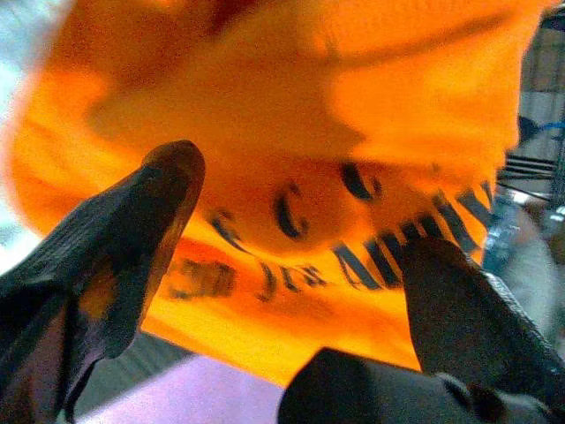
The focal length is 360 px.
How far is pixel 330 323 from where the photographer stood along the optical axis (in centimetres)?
13.3

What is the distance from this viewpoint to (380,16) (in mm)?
70

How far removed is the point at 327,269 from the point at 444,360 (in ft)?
0.132

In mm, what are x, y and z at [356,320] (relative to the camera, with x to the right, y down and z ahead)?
(26, 40, 125)

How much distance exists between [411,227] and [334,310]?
0.049 m

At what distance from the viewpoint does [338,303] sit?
0.424 ft

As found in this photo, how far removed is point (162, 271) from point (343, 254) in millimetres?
51

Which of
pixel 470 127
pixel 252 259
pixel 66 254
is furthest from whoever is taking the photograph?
pixel 252 259

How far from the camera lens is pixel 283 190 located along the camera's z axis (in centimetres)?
11.4

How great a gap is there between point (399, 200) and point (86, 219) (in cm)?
8.4

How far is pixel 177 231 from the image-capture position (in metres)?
0.082

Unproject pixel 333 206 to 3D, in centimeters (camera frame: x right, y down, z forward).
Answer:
(1.5, -0.1, 10.7)

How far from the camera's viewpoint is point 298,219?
0.374 ft

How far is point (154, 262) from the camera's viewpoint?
73 mm

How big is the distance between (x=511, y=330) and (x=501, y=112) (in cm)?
4.8

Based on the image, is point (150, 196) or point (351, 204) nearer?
point (150, 196)

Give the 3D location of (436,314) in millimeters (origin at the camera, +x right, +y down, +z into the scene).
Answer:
(35, 25, 82)

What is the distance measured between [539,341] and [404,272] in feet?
0.102

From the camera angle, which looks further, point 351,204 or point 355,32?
point 351,204

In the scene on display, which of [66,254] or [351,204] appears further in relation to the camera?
[351,204]

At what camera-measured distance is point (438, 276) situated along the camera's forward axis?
80 millimetres

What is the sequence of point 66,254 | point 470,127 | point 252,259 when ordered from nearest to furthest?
point 66,254
point 470,127
point 252,259

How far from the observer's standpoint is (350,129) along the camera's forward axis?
10.0 cm
